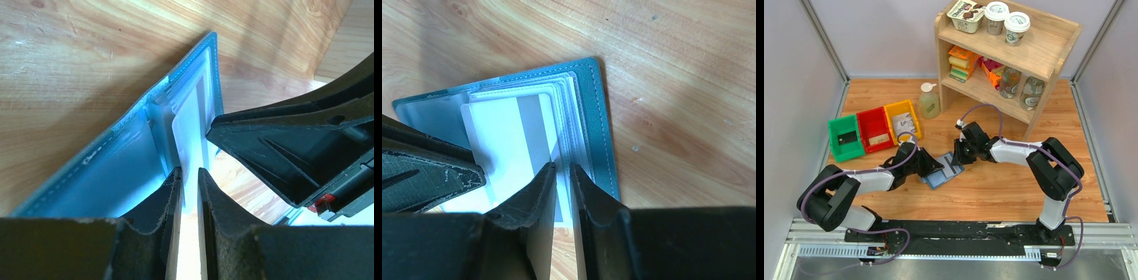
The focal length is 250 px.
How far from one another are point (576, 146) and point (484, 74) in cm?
8.5

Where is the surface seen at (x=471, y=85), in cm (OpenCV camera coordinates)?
(-6.2, -3.5, 15.6)

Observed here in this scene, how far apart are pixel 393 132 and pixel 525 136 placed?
0.074m

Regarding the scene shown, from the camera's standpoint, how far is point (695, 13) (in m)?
0.105

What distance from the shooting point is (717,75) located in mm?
108

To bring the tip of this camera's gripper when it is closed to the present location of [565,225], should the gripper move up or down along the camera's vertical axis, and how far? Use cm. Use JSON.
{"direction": "down", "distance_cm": 3.9}

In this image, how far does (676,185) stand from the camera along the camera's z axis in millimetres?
133

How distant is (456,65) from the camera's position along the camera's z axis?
18.2 centimetres

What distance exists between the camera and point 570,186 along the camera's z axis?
0.141 meters

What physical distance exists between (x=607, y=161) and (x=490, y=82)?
0.282 feet

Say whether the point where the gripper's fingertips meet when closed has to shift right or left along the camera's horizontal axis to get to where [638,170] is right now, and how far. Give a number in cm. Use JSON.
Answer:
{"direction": "right", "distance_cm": 4.7}

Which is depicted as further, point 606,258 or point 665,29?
point 665,29

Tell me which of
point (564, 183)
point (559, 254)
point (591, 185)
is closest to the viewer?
point (591, 185)

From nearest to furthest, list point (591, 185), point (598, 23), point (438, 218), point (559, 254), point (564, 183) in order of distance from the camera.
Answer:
point (438, 218)
point (591, 185)
point (598, 23)
point (564, 183)
point (559, 254)

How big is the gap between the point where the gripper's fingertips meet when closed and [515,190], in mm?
33

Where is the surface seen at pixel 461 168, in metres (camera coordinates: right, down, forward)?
(-0.061, 0.016, 0.140)

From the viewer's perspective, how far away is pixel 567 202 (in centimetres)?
15.8

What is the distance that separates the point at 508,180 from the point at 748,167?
0.426 feet

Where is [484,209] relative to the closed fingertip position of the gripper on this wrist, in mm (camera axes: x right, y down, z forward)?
(-52, 32, 27)

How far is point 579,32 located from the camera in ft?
0.430

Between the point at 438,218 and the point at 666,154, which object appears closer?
the point at 438,218

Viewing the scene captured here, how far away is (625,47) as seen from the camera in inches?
4.84

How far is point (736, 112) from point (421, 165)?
155mm

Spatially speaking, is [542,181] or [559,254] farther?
[559,254]

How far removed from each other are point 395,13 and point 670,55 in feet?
0.694

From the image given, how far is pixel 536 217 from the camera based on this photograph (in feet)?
0.229

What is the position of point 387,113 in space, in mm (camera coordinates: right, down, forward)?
(-186, -27, 251)
